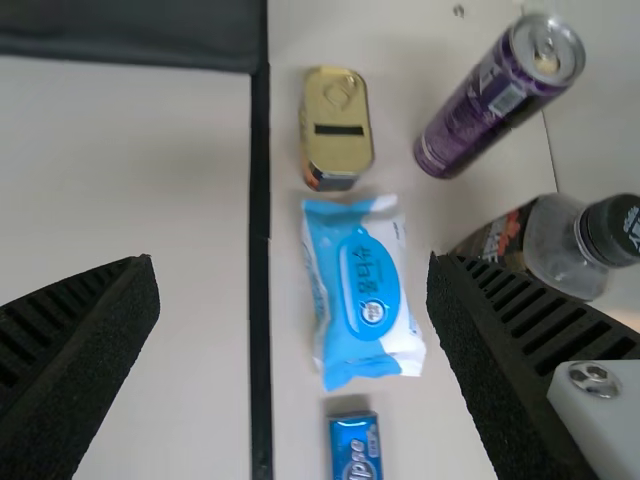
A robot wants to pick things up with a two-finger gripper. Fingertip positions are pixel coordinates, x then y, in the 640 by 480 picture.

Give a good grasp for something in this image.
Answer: [[310, 301], [406, 272]]

